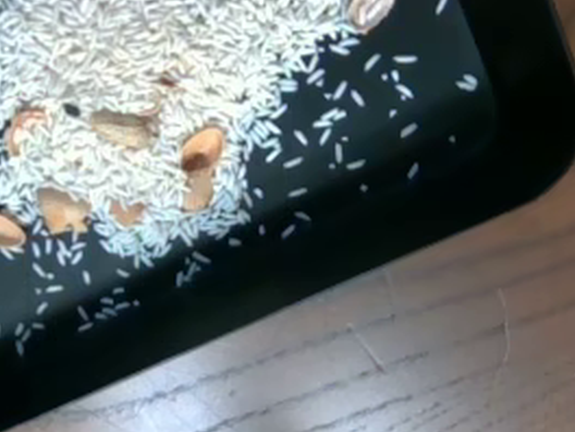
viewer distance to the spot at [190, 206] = 25 centimeters
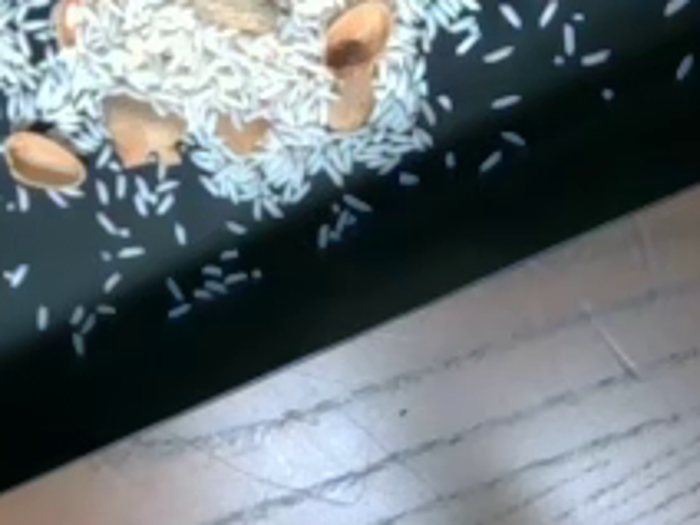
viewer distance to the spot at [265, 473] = 29 centimeters
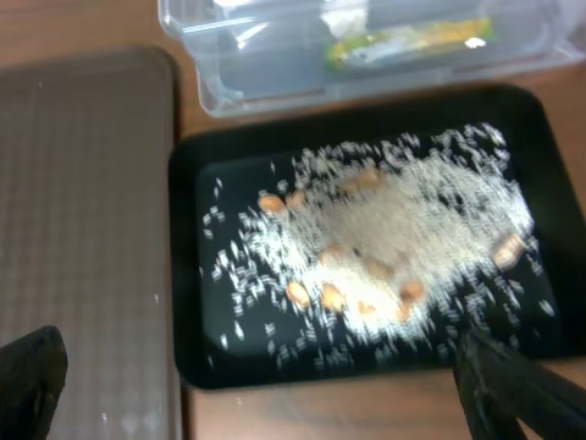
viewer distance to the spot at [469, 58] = 33 centimeters
